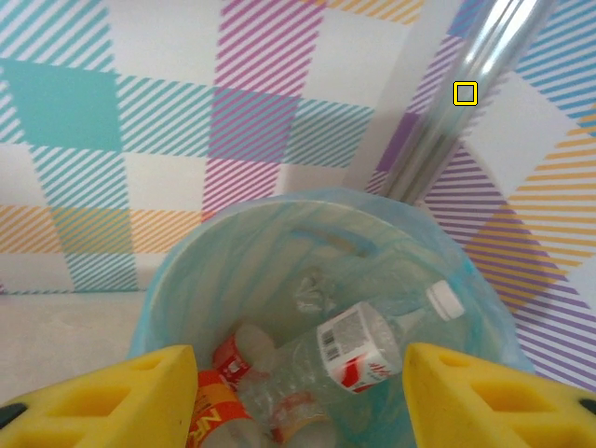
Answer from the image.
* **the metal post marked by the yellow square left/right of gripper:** Right
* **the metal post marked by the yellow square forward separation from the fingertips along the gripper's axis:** 33 cm
